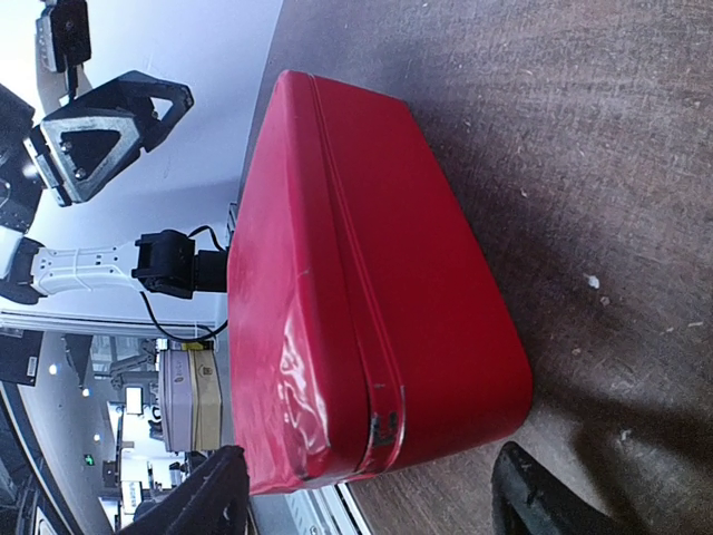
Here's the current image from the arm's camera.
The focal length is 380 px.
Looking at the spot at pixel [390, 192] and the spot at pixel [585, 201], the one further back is the spot at pixel [390, 192].
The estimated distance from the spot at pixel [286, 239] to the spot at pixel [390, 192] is 4 cm.
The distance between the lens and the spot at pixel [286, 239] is 12 cm.
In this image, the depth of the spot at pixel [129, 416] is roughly 297 cm.
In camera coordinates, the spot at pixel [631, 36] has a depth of 8 cm.
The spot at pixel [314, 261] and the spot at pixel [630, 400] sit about 10 cm from each other.
